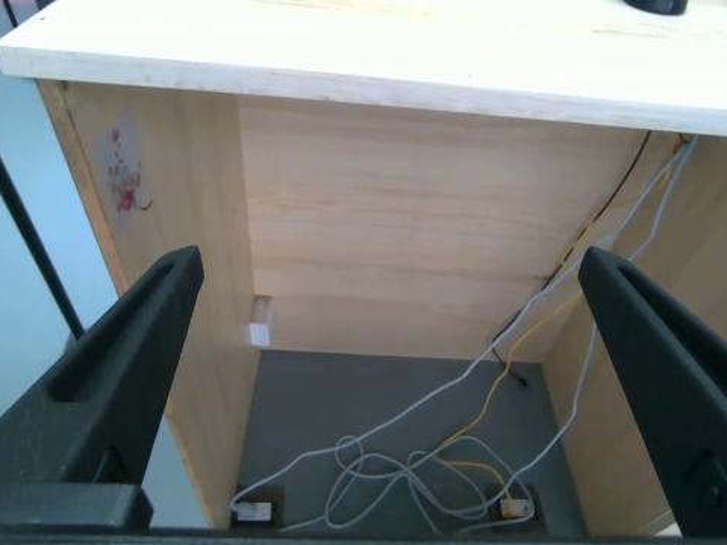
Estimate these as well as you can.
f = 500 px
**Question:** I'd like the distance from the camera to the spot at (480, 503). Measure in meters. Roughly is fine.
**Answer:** 1.13 meters or so.

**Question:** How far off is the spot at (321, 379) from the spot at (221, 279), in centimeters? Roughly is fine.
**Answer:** Approximately 54 centimeters.

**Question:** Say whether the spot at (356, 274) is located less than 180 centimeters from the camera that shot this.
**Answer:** Yes

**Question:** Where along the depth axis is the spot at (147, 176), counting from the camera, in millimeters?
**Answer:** Approximately 481 millimeters.

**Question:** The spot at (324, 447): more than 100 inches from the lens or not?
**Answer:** No

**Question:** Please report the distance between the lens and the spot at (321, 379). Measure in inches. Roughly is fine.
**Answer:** Approximately 51 inches.

